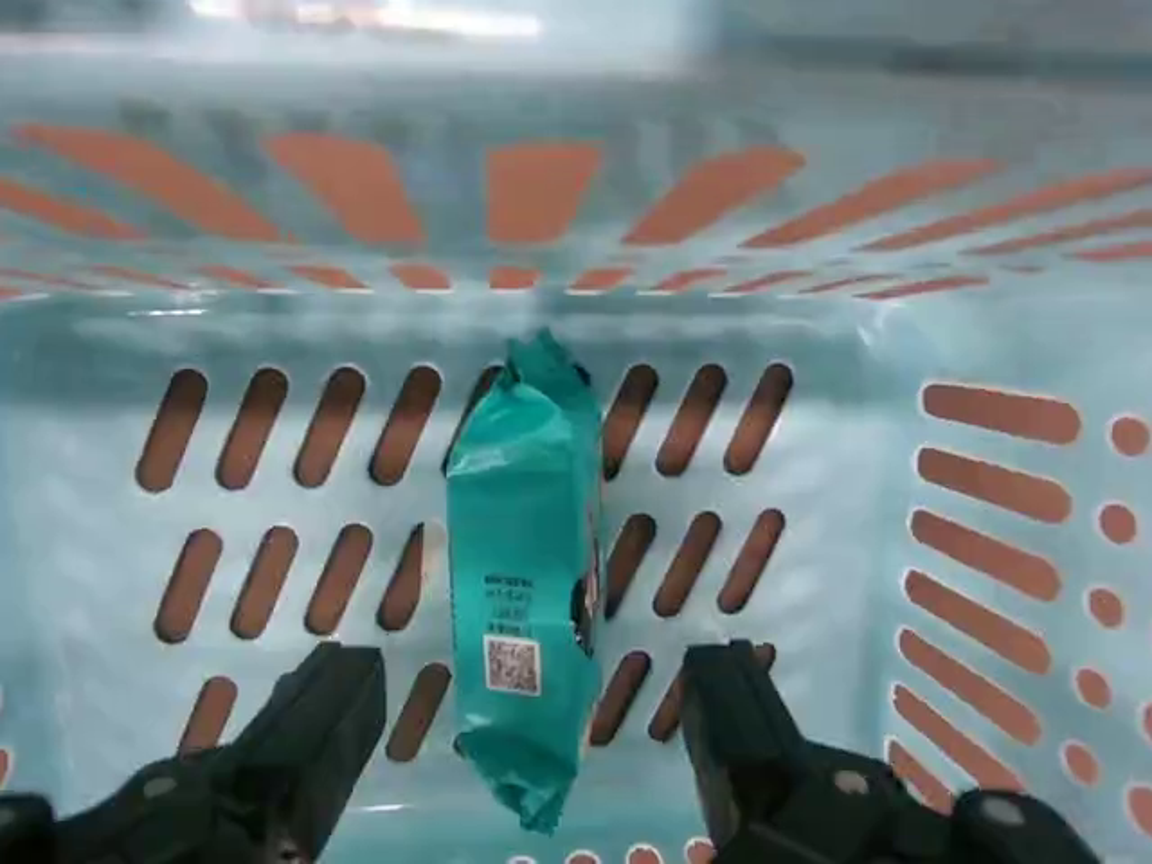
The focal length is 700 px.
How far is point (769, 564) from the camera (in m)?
0.230
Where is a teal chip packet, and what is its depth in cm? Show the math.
Location: (526, 596)
Endpoints: (519, 341), (530, 829)
Span in pixels = √((530 − 519)² + (829 − 341)²) = 488 px
Real span ≈ 12.5 cm
Distance = focal length × real span ÷ span in pixels = 700 × 12.5 ÷ 488 = 17.9 cm
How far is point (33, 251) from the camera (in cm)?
11.5
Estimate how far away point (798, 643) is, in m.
0.237
